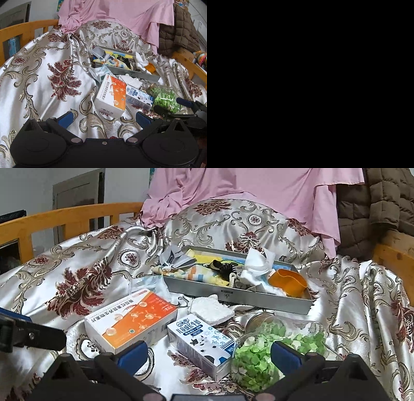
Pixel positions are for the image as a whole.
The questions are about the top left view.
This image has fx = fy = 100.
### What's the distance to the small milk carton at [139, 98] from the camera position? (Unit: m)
0.310 m.

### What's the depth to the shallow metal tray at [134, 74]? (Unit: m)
0.433 m.

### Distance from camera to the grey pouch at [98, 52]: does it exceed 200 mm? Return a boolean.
True

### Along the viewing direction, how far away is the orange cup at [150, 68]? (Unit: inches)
19.4 in.

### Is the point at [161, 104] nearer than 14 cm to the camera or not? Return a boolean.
False

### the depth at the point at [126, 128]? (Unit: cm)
20.4 cm.

